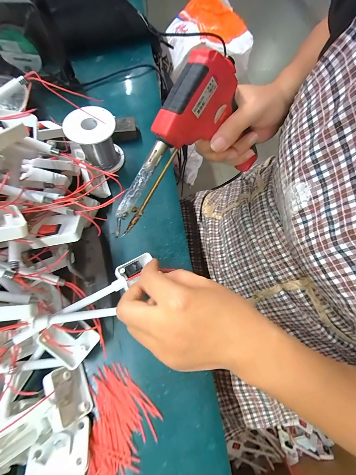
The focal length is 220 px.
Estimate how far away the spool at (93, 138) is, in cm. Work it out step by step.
Endpoints: (70, 112), (120, 168)
Actual span ≈ 10.7 cm
Apparent span = √((120 − 70)² + (168 − 112)²) = 75 px
Depth = focal length × actual span / apparent span = 220 × 10.7 / 75 = 31.4 cm
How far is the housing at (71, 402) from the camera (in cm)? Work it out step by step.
Endpoints: (59, 368), (73, 422)
Actual span ≈ 5.4 cm
Apparent span = √((73 − 59)² + (422 − 368)²) = 56 px
Depth = focal length × actual span / apparent span = 220 × 5.4 / 56 = 21.2 cm
